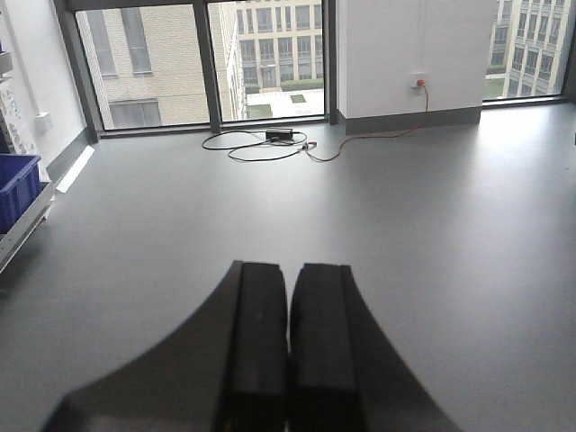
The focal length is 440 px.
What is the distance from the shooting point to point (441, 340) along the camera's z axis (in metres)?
1.257

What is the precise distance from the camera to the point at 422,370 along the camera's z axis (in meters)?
1.175

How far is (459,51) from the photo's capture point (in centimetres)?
266.1

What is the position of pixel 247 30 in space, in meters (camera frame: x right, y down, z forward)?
(-0.189, -1.087, 2.915)

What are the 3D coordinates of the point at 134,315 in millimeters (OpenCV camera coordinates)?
(-458, 384, 1438)

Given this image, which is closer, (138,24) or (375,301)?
(375,301)

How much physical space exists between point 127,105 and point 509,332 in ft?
8.788

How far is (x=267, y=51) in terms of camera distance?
9.763 feet

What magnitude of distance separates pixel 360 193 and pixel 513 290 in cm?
82.3

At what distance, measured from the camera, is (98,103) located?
3.062m

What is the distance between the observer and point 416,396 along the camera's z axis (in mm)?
81

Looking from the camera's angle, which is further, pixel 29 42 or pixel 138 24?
pixel 138 24

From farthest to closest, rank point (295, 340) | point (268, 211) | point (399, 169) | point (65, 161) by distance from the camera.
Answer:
point (65, 161) > point (399, 169) > point (268, 211) > point (295, 340)

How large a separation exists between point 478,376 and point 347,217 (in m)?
0.878

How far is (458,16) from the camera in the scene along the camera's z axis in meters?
2.579

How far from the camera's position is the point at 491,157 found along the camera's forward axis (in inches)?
93.34

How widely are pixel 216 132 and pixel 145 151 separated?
0.504m
